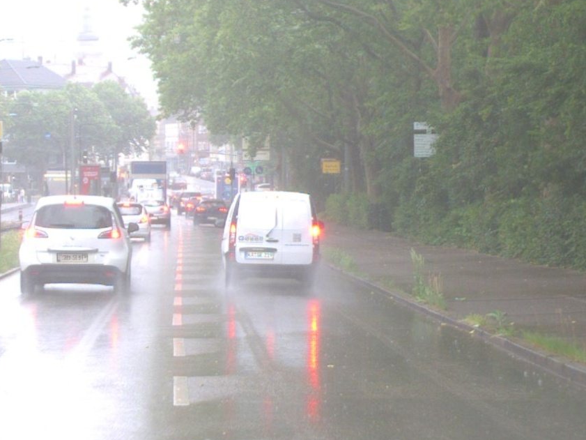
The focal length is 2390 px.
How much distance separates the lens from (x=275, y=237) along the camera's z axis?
42.8 meters

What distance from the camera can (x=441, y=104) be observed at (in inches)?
3129

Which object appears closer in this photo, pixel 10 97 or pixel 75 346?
pixel 75 346

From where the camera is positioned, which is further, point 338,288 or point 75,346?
point 338,288

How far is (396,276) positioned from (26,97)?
12.1m

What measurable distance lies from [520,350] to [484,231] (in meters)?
39.7

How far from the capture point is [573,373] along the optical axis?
75.1 ft

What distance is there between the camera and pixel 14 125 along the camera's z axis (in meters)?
54.3

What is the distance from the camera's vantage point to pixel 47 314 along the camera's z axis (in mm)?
38798

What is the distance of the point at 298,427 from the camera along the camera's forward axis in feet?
54.9

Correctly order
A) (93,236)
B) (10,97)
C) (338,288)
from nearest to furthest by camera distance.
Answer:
(93,236), (338,288), (10,97)

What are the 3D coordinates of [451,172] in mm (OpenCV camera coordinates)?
(4441, -1305, 66717)

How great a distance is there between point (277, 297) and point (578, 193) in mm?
15826

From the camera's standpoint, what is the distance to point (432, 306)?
3690cm

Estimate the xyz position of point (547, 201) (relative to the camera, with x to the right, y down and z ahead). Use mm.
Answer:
(5750, -421, 54089)

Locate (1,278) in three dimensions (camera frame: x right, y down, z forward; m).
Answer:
(-5.31, 1.06, 43.49)

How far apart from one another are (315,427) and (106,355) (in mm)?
22440

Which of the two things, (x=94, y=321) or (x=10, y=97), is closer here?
(x=94, y=321)

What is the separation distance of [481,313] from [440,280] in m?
3.73

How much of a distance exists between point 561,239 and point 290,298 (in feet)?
34.7

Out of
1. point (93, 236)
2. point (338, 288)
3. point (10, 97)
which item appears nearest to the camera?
point (93, 236)

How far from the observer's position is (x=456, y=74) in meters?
76.4

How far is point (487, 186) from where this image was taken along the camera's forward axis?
6568 cm
